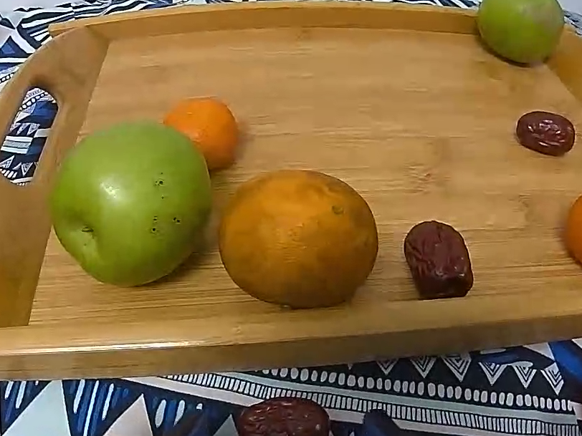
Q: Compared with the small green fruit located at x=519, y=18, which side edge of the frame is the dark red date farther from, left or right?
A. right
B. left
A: A
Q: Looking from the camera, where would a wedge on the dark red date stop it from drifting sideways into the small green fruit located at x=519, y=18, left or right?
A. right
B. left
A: A
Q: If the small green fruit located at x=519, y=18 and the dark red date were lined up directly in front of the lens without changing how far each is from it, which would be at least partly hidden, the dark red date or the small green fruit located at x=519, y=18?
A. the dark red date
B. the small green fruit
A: B
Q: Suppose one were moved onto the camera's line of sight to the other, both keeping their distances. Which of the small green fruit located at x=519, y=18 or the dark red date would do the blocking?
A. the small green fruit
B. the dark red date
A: B
